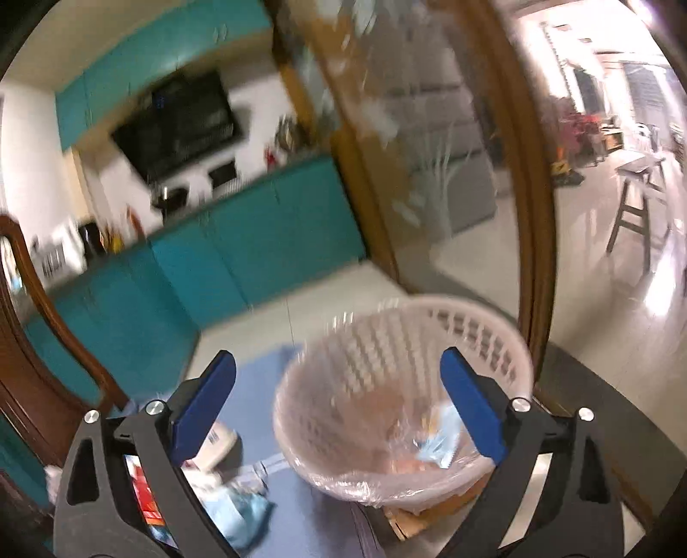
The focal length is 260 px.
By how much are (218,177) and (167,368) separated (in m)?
1.219

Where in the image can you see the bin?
[365,429]

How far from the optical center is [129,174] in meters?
1.519

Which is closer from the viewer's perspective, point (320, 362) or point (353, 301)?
point (320, 362)

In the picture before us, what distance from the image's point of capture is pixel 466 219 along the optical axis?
61.0cm

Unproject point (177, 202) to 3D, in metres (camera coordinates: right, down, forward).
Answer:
(-1.085, -0.521, 1.481)

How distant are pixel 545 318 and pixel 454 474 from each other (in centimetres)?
45.9

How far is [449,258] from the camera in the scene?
2.549 ft

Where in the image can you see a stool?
(636, 206)

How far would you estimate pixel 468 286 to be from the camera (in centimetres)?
72.1

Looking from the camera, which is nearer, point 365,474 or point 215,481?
point 365,474

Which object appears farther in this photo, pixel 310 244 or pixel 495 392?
pixel 310 244

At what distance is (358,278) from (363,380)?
1.196m

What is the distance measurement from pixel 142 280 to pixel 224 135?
1161 mm

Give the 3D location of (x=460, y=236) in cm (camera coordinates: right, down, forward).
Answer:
(33.0, -12.0, 66.8)

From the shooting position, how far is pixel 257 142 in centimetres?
173.6

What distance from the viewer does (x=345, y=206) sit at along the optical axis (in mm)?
1581

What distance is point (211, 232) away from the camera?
1.435 meters

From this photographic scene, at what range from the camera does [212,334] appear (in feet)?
5.229
